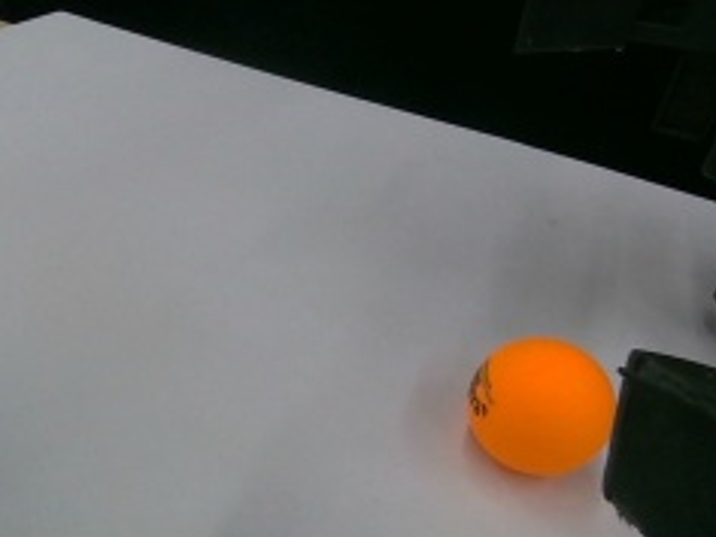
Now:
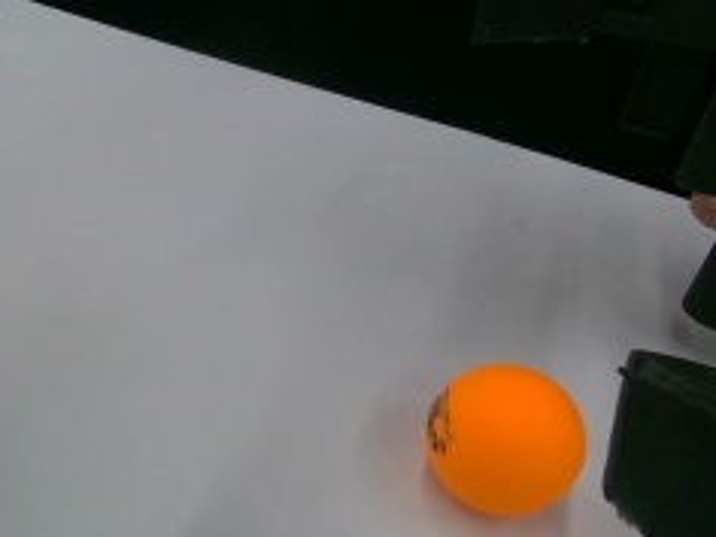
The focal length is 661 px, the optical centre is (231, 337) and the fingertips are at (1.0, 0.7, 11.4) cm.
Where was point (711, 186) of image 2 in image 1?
out of view
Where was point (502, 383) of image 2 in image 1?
[540, 355]
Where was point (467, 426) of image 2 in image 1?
[507, 392]
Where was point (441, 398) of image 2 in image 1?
[482, 368]
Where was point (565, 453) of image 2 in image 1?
[597, 418]
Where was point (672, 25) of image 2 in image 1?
[699, 33]
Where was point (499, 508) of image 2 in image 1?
[534, 468]
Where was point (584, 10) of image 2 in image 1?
[619, 22]
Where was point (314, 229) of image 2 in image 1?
[357, 227]
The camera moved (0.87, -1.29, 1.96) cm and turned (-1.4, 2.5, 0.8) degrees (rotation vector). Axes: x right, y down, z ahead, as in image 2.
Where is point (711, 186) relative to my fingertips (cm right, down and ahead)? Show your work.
Match in image 1: out of view, so can't triangulate
Depth by eye ≈ 13.1 cm
Right of the camera = (x − centre x) × depth ÷ focal length = (711 − 231) × 13.1 ÷ 661 = 9.5 cm
Down from the camera = (y − centre y) × depth ÷ focal length = (186 − 337) × 13.1 ÷ 661 = -3.0 cm
From the fingertips = (right, down, depth) − fingertips = (9.5, -3.0, 13.1) − (1.0, 0.7, 11.4) = (8.5, -3.7, 1.7) cm
If I closed now, would that point be between the fingertips? no
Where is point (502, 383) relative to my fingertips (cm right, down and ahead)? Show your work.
Match in image 1: (540, 355)
Lens distortion: small
With the camera's turn undone = (540, 355) rotated by (1.4, -2.5, -0.8) degrees = (506, 335)
Parallax in y = 335 − 383 = -48 px
Pixels from centre = 335 − 337 = -2 px
Depth = (focal length × move down − pixels from centre × move ahead) ÷ parallax = (661 × (-1.29) − (-2) × 1.96) ÷ (-48) = (-852.69 − (-3.92)) ÷ (-48) = -848.77 ÷ (-48) = 17.7 cm
Right of the camera = (x − centre x) × depth ÷ focal length = (502 − 231) × 17.7 ÷ 661 = 7.3 cm
Down from the camera = (y − centre y) × depth ÷ focal length = (383 − 337) × 17.7 ÷ 661 = 1.2 cm
From the fingertips = (right, down, depth) − fingertips = (7.3, 1.2, 17.7) − (1.0, 0.7, 11.4) = (6.3, 0.5, 6.3) cm
If I closed now, would that point be between the fingertips? no
